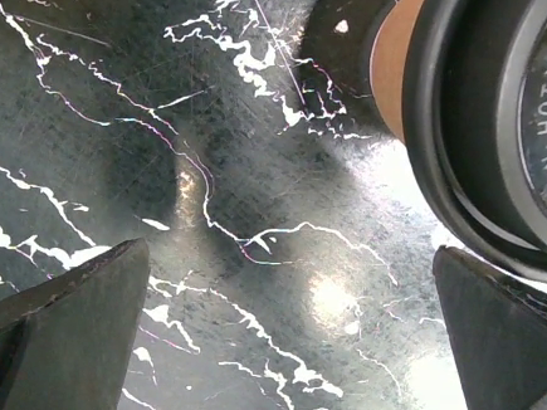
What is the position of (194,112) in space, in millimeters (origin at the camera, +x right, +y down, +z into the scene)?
(-29, -34, 182)

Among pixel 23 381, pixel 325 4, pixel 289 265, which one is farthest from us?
pixel 289 265

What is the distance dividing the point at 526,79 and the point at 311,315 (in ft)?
0.498

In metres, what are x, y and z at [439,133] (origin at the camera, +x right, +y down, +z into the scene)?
(0.033, -0.014, 0.096)

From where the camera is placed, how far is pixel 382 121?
187 mm

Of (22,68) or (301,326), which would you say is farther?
(301,326)

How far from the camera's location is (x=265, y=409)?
8.94 inches

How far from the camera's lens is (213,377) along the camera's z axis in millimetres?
219

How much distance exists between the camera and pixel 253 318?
211 millimetres

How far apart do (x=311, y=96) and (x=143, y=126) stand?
63 mm

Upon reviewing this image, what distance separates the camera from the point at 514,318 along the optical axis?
9.5 cm

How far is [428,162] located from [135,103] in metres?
0.118

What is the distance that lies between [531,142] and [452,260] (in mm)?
57

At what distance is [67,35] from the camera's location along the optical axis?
0.170 m

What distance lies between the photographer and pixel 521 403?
92 millimetres

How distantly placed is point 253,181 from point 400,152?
5.9cm

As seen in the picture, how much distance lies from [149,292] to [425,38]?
0.503 feet

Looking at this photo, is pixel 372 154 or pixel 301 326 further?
pixel 301 326

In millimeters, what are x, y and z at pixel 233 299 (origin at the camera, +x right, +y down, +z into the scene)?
(-17, 40, 208)

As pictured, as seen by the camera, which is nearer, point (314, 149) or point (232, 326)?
point (314, 149)

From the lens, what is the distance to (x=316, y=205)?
19.7 cm

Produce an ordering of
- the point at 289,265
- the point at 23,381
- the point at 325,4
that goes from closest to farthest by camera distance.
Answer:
the point at 23,381
the point at 325,4
the point at 289,265

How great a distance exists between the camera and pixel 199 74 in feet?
0.582
